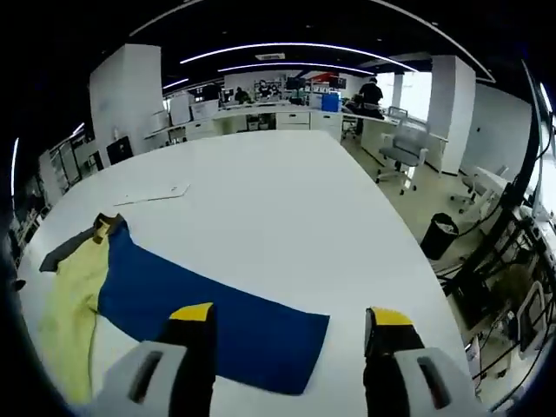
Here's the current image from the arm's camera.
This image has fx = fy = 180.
Which of the point at [317, 171] and the point at [244, 96] is at the greater distance from the camera? -> the point at [244, 96]
camera to the point at [282, 91] distance pls
(in inches) -> about 182.8 inches
How far does the point at [221, 292] lie from the point of view of this shot, in inches? -> about 7.3 inches
Depth to the point at [319, 301], please. (in inches) -> about 7.0 inches
Tell me the distance between the camera and the point at [260, 370]. (in inches) -> about 4.8 inches
What's the distance to the point at [150, 207] from the camera position, in inches? -> about 13.0 inches
